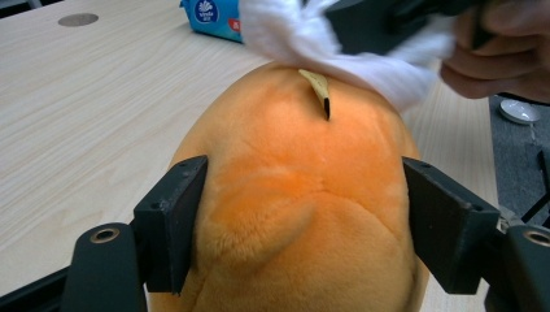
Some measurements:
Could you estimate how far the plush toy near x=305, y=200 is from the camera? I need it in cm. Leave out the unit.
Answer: 6.5
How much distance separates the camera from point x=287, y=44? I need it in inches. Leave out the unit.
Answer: 3.7
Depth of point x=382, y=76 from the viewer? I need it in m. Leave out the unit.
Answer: 0.094
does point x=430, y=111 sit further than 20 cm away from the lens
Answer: Yes
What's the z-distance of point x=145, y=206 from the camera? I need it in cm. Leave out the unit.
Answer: 6.5
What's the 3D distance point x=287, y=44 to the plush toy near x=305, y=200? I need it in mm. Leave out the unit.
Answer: 55
